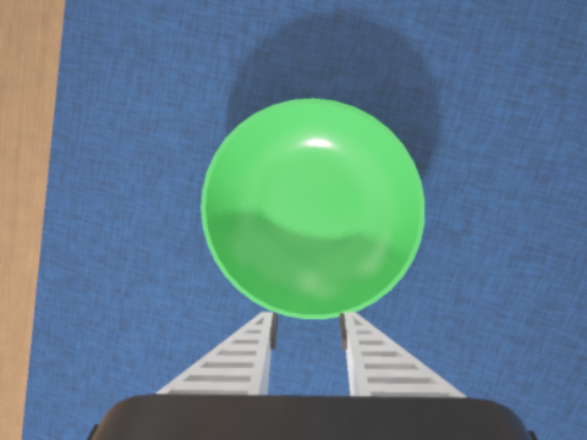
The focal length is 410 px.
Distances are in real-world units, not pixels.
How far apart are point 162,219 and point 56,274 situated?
0.108 m

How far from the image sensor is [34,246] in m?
1.298

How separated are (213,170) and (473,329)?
218 millimetres

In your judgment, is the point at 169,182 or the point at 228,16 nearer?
the point at 228,16

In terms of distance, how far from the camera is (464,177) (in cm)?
27.7

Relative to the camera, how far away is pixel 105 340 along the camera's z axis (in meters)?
0.343

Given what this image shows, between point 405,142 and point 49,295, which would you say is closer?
point 405,142

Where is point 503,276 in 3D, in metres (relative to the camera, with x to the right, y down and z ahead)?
(0.148, 0.040, 0.287)

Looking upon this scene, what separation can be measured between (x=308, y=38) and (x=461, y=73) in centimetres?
10.3

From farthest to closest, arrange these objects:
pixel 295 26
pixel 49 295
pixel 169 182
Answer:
pixel 49 295 > pixel 169 182 > pixel 295 26

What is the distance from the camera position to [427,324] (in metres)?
0.301

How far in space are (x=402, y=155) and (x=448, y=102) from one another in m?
0.058

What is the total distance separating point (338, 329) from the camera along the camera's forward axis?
312 mm

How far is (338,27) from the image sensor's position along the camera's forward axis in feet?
0.882

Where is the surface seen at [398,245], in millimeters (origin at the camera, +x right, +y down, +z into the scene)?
(70, 17, 270)

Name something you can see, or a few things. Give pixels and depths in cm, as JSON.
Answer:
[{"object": "bowl", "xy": [312, 208], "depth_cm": 29.2}]

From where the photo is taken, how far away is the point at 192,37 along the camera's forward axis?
283 mm

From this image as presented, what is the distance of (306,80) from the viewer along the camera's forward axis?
278 millimetres
